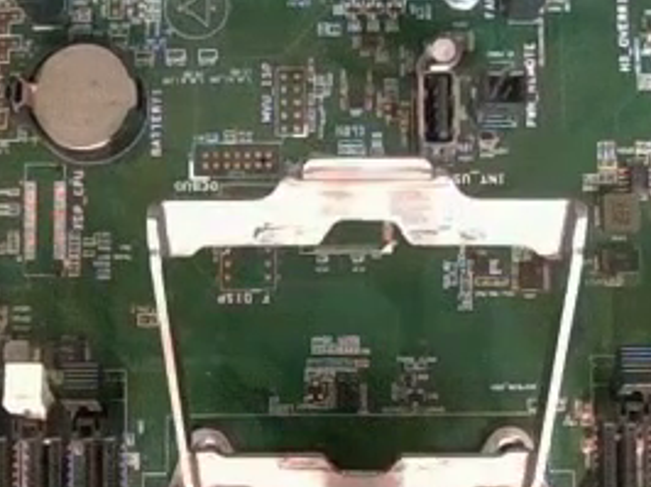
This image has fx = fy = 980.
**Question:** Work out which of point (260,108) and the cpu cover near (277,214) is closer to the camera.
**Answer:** cpu cover near (277,214)

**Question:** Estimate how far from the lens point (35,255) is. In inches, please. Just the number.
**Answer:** 7.2

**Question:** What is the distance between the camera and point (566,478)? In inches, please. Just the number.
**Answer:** 6.9

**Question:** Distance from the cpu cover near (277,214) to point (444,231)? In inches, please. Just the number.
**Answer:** 0.9

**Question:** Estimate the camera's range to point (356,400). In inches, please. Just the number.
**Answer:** 7.0

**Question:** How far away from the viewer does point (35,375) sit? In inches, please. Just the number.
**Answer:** 6.4

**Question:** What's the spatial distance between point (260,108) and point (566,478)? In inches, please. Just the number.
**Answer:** 3.5

